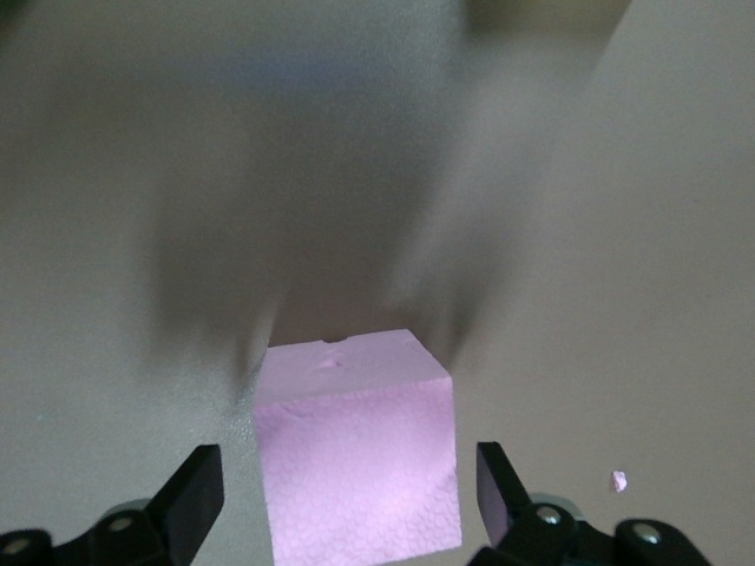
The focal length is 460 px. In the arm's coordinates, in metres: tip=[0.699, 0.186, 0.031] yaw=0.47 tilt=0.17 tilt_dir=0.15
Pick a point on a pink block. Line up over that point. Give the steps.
Pink block: pixel (355, 412)
Going straight down, the gripper lands at: (350, 451)
Gap right in the image ~ -0.001 m
Gap up in the image ~ 0.027 m
Image right, in the arm's axes = (cos(yaw), sin(yaw)) = (cos(0.47), sin(0.47)) = (0.892, 0.453)
Image up, in the arm's axes = (-sin(yaw), cos(yaw)) = (-0.453, 0.892)
Move = gap right * image right + gap up * image up = -0.001 * (0.892, 0.453) + 0.027 * (-0.453, 0.892) = (-0.013, 0.024) m
Target = tip + move = (0.699, 0.186) + (-0.013, 0.024) = (0.686, 0.210) m
Distance to move = sqrt((-0.013)**2 + 0.024**2) = 0.027 m
Lined up before the move (within 0.02 m)? 0.027 >= 0.02, so no
